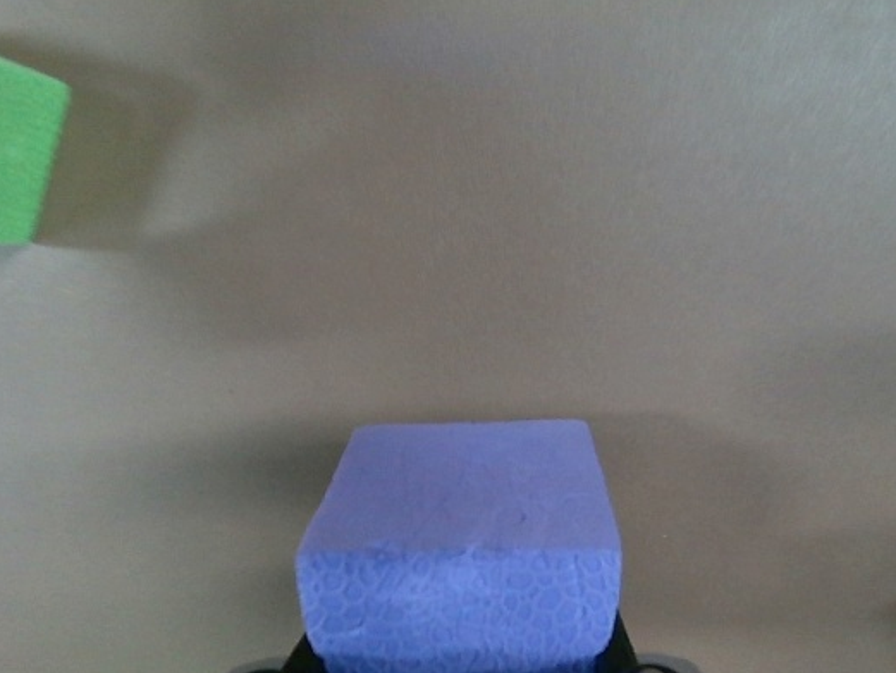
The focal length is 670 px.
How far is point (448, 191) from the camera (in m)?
0.217
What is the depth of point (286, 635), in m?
0.253
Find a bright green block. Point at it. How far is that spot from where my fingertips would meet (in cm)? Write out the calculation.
Where the fingertips would meet: at (473, 615), depth: about 16.4 cm
Bright green block: at (14, 107), depth: about 20.7 cm
Forward = object depth - fingertip depth = 20.7 - 16.4 = 4.3 cm
Right of the fingertips: about -14.7 cm
Down from the fingertips: about -14.3 cm
Total distance = sqrt(forward^2 + right^2 + down^2) = sqrt(4.3^2 + (-14.7)^2 + (-14.3)^2) = 21.0 cm
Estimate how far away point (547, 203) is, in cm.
21.3
